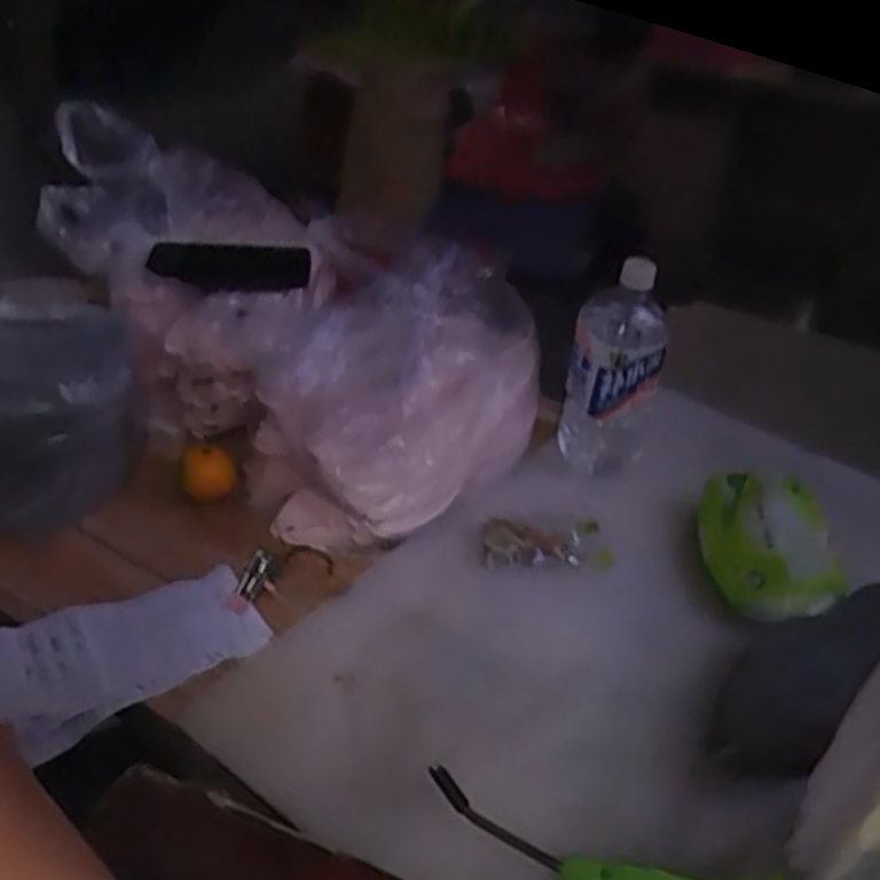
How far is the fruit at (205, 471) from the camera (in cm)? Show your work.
Edges: (204, 441), (204, 501)
Actual size ≈ 5.4 cm
Apparent size = 501 − 441 = 60 px
Focal length ≈ 900 px
Distance from the camera = focal length × actual size / apparent size = 900 × 5.4 / 60 = 81.0 cm
